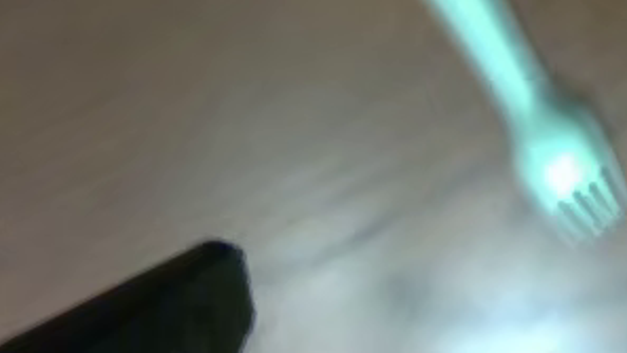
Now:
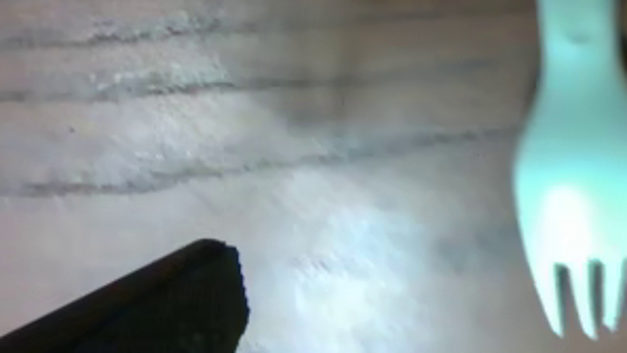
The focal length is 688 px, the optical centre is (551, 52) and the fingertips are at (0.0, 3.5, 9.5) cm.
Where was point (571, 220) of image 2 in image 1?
[560, 177]
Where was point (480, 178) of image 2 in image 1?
[495, 189]
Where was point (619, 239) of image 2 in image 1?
[588, 173]
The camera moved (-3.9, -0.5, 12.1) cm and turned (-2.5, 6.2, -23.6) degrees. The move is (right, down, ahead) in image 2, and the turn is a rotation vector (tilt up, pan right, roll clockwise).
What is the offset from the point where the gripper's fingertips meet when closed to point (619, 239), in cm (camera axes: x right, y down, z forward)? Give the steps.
Match in image 1: (588, 173)
Lens distortion: small
With the camera's turn undone = (588, 173) rotated by (2.5, -6.2, 23.6) degrees = (470, 133)
Parallax in x = 470 - 619 = -149 px
Pixels from centre = 470 - 551 = -81 px
Depth = (focal length × move right - pixels from centre × move ahead) / parallax = (688 × (-3.9) - (-81) × 12.1) / (-149) = (-2683.2 - (-980.1)) / (-149) = -1703.1 / (-149) = 11.4 cm
Right of the camera = (x - centre x) × depth / focal length = (619 - 551) × 11.4 / 688 = 1.1 cm
Down from the camera = (y - centre y) × depth / focal length = (239 - 52) × 11.4 / 688 = 3.1 cm
From the fingertips = (right, down, depth) - fingertips = (1.1, 3.1, 11.4) - (0.0, 3.5, 9.5) = (1.1, -0.4, 1.9) cm
If I closed now, would that point be between the fingertips? no
